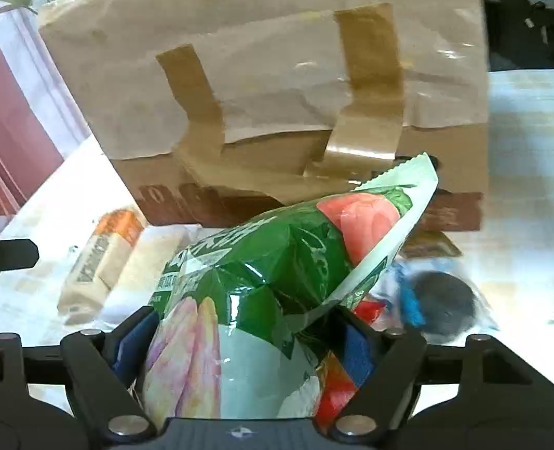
Operator: Depth of point 239,56 from the viewer?
Robot: 19.6 cm
Operator: From the camera, how far is point 193,74?
Robot: 21.2 cm
Operator: Which is nearer to us in this shot, point 139,181 or the spot located at 272,73?
Robot: the spot located at 272,73
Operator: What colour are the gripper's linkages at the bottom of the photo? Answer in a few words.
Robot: black
Operator: Quick one: depth of point 328,297?
Robot: 11.4 cm
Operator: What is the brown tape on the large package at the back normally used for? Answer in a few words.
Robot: sealing packages
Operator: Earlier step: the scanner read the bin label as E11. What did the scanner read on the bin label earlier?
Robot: The scanner read the bin label as E11.
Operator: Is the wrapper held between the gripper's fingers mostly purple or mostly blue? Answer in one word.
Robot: Green
